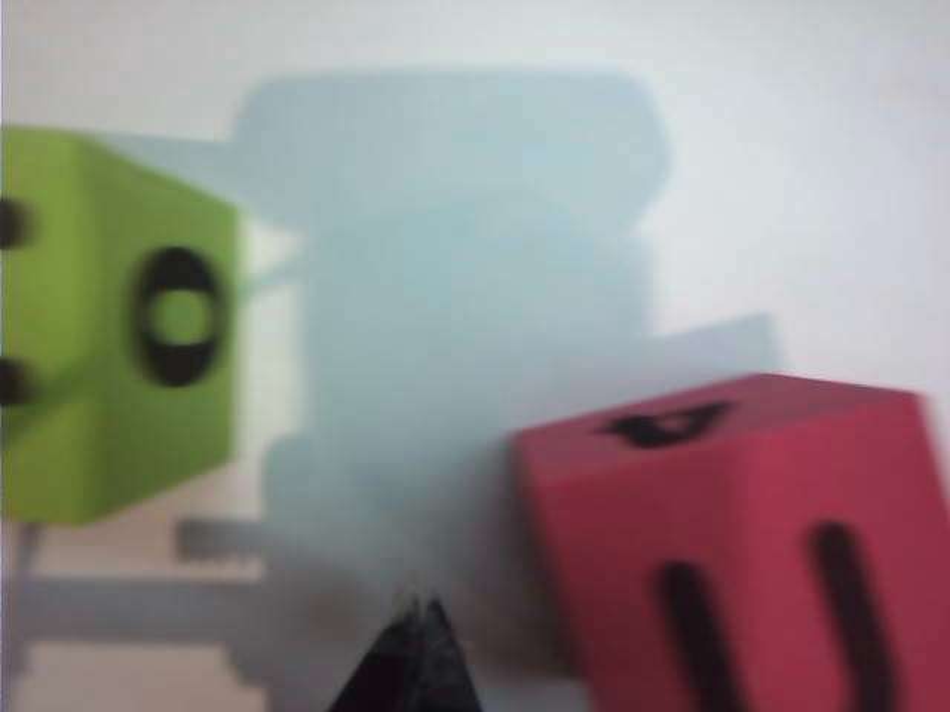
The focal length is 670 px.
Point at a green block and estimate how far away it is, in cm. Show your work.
Pixel: (120, 267)
Edges: (116, 510), (120, 158)
Size in pixels = √((120 - 116)² + (510 - 158)²) = 352 px
True size ≈ 4.7 cm
Depth = focal length · true size / size in pixels = 670 · 4.7 / 352 = 8.9 cm
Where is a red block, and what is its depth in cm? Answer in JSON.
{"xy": [744, 533], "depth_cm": 8.2}
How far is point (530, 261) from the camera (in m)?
0.133
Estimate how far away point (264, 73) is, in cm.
13.3
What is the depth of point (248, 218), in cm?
13.4
